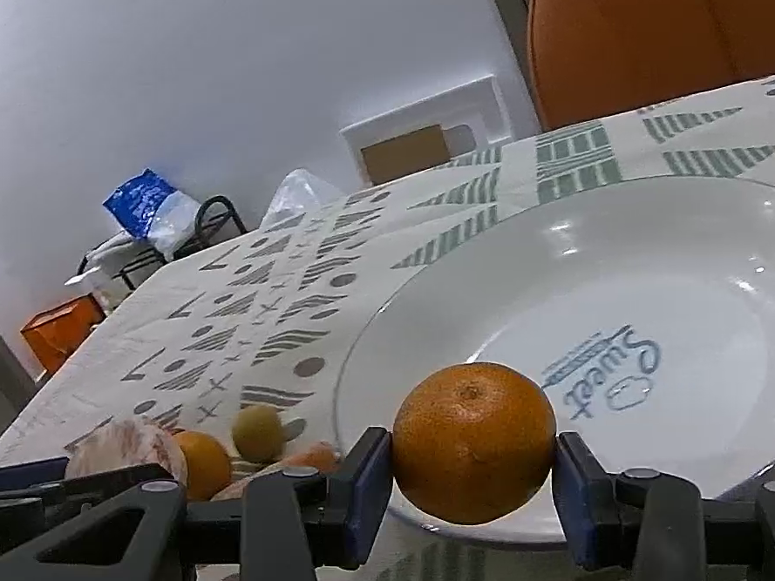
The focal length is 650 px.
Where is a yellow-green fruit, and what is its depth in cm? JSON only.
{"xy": [258, 428], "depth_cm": 29.3}
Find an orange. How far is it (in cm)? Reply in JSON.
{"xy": [473, 442], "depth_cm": 12.4}
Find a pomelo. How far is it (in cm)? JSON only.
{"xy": [127, 449], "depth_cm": 21.7}
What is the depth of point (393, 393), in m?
0.262
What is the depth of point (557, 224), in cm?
31.9
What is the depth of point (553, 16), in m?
0.670
